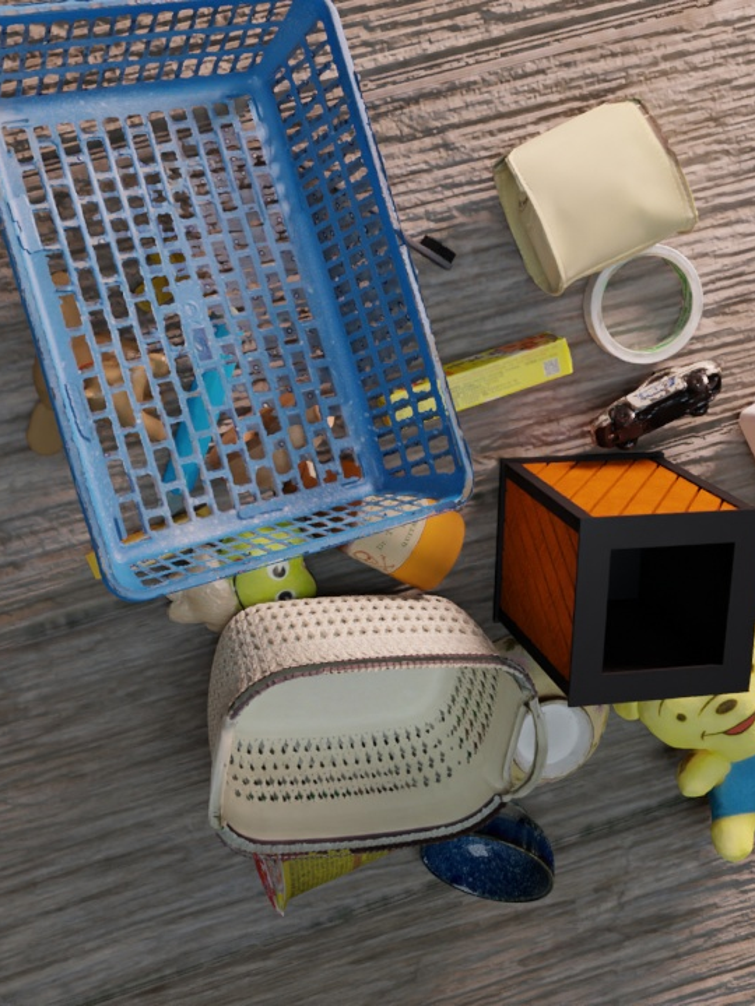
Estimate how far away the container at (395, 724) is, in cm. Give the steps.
Opposite edges: (210, 752), (543, 752)
Physical span ≈ 25.0 cm
Span in pixels = 543 - 210 = 333 px
Focal length ≈ 1280 px
Depth = focal length · physical span / span in pixels = 1280 · 25.0 / 333 = 96.1 cm
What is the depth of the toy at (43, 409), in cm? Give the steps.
Opposite edges: (59, 269), (59, 452)
Physical span ≈ 12.8 cm
Span in pixels = 452 - 269 = 183 px
Depth = focal length · physical span / span in pixels = 1280 · 12.8 / 183 = 89.5 cm
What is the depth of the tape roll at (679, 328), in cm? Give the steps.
Opposite edges: (583, 304), (704, 304)
Physical span ≈ 9.5 cm
Span in pixels = 704 - 583 = 121 px
Depth = focal length · physical span / span in pixels = 1280 · 9.5 / 121 = 100.5 cm
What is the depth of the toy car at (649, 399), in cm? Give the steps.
Opposite edges: (593, 432), (722, 374)
Physical span ≈ 11.2 cm
Span in pixels = √((722 - 593)² + (432 - 374)²) = 141 px
Depth = focal length · physical span / span in pixels = 1280 · 11.2 / 141 = 101.7 cm
